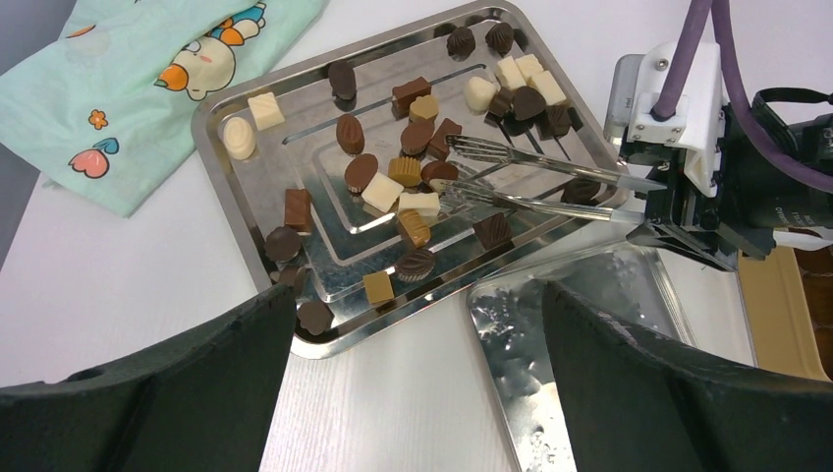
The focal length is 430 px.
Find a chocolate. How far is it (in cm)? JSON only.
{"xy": [348, 127], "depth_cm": 38.1}
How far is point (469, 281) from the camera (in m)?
0.359
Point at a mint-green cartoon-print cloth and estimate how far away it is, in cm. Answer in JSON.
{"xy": [102, 95], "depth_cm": 35.1}
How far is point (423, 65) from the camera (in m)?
0.422
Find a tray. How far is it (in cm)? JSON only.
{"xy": [354, 245], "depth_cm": 36.4}
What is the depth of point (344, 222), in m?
0.368
